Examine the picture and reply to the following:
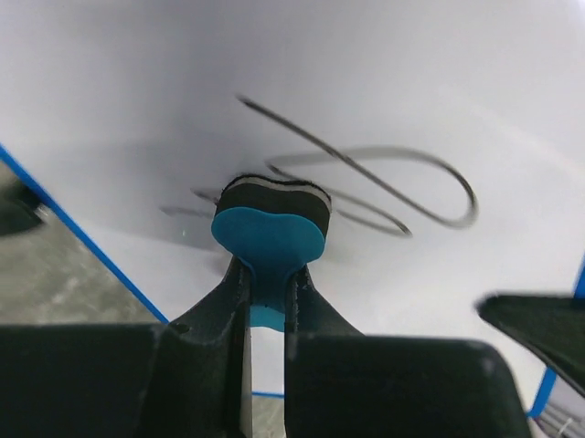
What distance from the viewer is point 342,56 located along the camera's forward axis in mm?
96

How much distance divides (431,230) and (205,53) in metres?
0.096

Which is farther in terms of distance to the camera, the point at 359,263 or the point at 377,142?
the point at 359,263

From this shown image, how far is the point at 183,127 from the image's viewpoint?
0.118 metres

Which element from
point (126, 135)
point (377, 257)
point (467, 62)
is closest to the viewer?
point (467, 62)

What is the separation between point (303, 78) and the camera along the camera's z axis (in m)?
0.101

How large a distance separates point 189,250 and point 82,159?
5.6cm

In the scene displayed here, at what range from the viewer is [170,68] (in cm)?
10.5

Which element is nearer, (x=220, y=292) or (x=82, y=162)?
(x=220, y=292)

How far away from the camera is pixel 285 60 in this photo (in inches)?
3.85

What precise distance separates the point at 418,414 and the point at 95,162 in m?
0.140

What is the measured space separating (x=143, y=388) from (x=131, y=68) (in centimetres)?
10.2

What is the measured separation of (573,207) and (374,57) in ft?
0.253

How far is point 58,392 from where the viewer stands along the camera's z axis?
3.0 cm

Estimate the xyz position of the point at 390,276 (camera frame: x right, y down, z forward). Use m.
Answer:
(0.042, 0.023, 0.150)

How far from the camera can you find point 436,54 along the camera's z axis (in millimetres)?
92

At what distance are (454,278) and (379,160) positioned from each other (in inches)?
2.46

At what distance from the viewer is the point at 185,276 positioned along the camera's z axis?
17.4 cm

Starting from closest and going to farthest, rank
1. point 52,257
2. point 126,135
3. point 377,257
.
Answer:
point 126,135
point 377,257
point 52,257

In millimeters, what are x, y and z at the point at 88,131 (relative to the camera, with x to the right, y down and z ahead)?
(-72, -32, 125)

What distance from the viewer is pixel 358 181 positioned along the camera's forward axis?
0.402 ft

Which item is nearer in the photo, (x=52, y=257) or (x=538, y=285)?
(x=538, y=285)

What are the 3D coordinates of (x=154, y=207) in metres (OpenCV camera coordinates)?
(-0.056, -0.006, 0.146)
